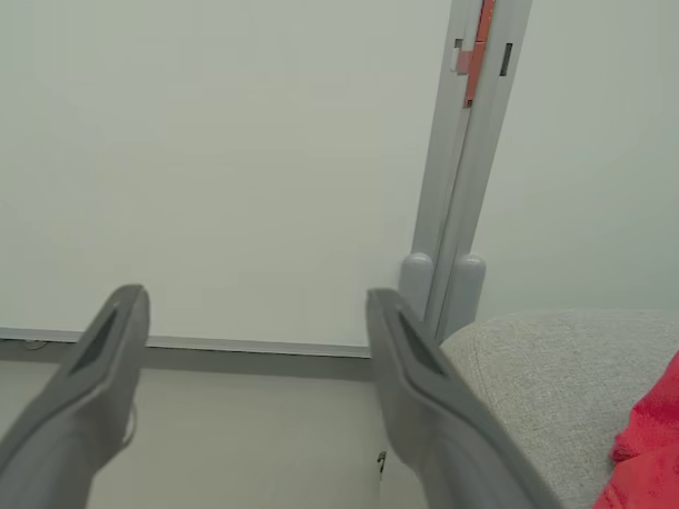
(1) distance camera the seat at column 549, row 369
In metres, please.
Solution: It's 0.375 m away.
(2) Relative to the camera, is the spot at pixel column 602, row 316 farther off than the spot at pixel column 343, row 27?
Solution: no
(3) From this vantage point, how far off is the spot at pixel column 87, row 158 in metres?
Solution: It's roughly 0.638 m from the lens.
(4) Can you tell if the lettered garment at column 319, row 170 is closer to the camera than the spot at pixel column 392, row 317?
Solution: I don't see the lettered garment anywhere in the frame.
